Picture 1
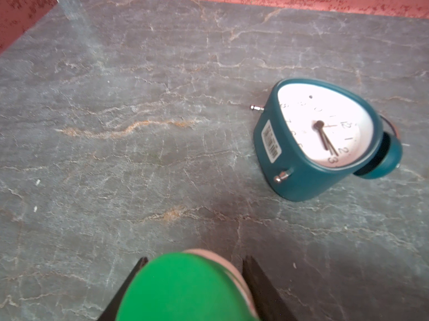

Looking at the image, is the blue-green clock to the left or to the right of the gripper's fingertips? right
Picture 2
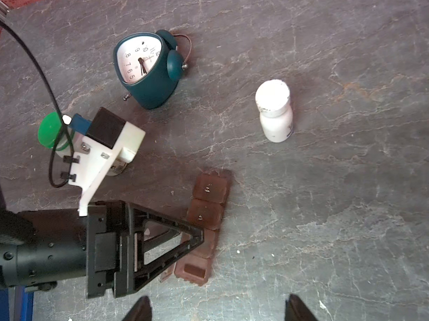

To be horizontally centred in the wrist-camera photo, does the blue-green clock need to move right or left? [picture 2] right
